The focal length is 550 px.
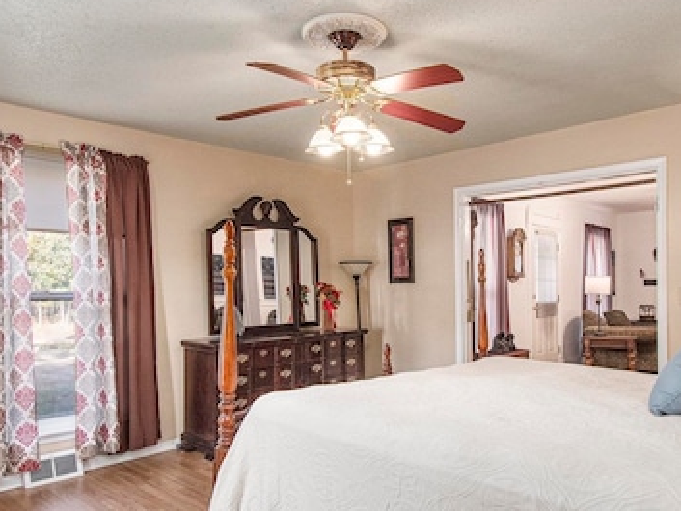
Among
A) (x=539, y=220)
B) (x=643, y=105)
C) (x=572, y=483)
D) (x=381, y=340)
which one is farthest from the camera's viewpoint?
(x=539, y=220)

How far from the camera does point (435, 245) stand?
512cm

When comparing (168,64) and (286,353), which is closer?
(168,64)

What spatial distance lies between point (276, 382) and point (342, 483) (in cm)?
279

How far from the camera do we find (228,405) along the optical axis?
8.03ft

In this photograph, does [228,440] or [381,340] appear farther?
[381,340]

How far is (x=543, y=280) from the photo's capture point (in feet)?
23.6

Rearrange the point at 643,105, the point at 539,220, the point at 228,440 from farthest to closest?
the point at 539,220, the point at 643,105, the point at 228,440

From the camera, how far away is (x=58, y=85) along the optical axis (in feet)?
11.2

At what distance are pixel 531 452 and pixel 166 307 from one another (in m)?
3.54

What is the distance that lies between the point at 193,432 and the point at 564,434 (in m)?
3.34

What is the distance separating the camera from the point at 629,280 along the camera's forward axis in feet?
28.2

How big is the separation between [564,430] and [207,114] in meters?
3.15

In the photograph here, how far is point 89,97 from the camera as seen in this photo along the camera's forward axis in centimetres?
363

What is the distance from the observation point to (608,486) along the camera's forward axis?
127cm

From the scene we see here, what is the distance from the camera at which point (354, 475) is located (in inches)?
69.6

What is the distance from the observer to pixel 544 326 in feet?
23.7

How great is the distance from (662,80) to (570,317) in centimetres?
522

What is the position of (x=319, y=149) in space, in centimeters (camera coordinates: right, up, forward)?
(-9, 50, 269)

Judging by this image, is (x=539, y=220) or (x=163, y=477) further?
(x=539, y=220)

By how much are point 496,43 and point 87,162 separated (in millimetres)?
2891

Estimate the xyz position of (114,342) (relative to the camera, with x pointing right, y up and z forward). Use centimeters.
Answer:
(-161, -64, 409)

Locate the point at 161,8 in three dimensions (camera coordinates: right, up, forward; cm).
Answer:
(-74, 102, 245)
